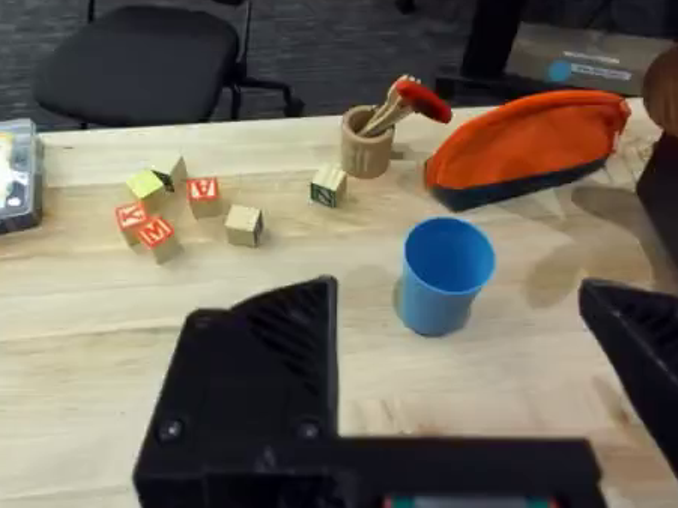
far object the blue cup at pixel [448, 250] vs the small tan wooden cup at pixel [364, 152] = small tan wooden cup
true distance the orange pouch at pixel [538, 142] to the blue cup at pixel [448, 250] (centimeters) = 18.6
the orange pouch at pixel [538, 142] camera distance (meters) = 0.586
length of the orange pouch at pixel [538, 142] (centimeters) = 23.2
